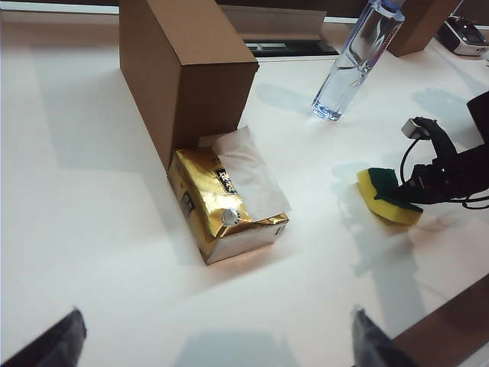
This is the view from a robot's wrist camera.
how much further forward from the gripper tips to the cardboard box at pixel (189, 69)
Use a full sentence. Measured along the approach axis, the fingertips are short of the cardboard box at pixel (189, 69) by 295 millimeters.
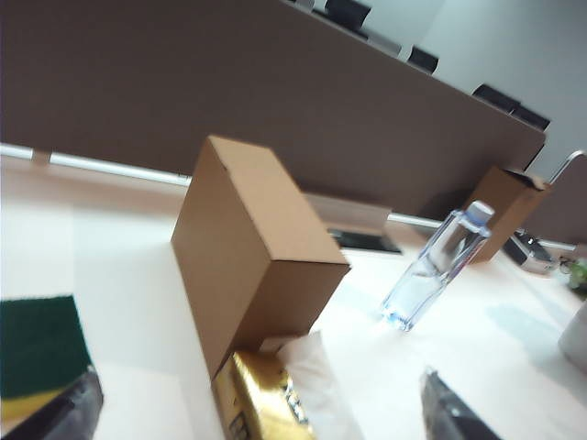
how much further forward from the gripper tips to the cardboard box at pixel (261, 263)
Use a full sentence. Measured along the approach axis, the fingertips are short of the cardboard box at pixel (261, 263) by 240 millimeters.
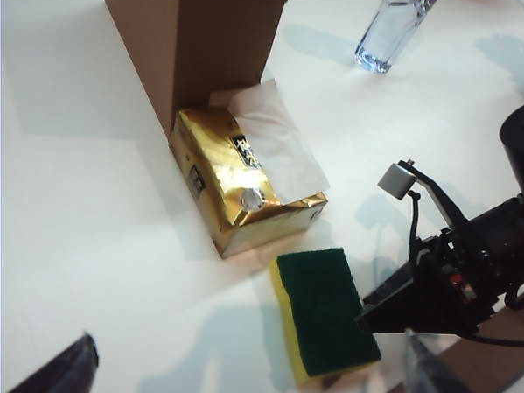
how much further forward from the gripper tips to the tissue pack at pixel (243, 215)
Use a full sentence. Measured along the approach axis, the fingertips are short of the tissue pack at pixel (243, 215) by 212 millimeters.
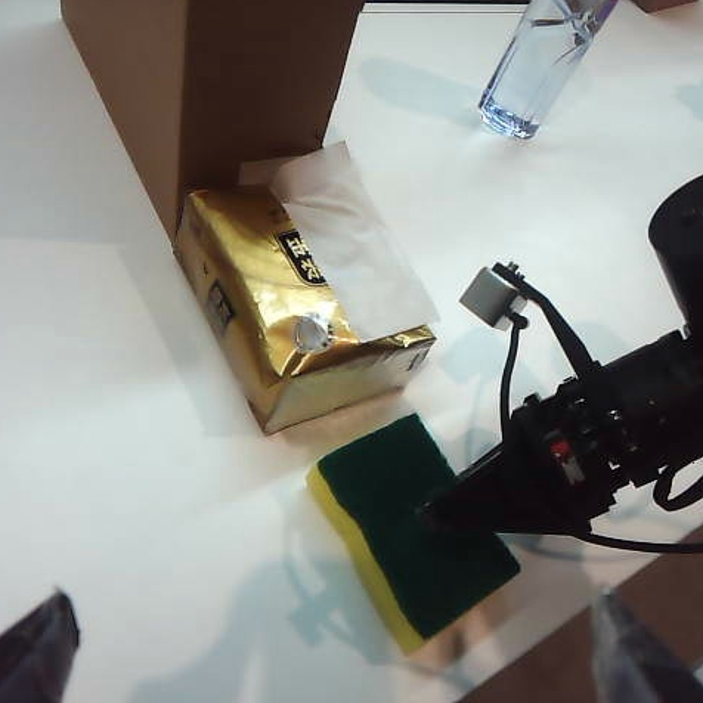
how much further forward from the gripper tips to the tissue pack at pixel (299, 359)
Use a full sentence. Measured along the approach axis, the fingertips are short of the tissue pack at pixel (299, 359) by 232 millimeters.
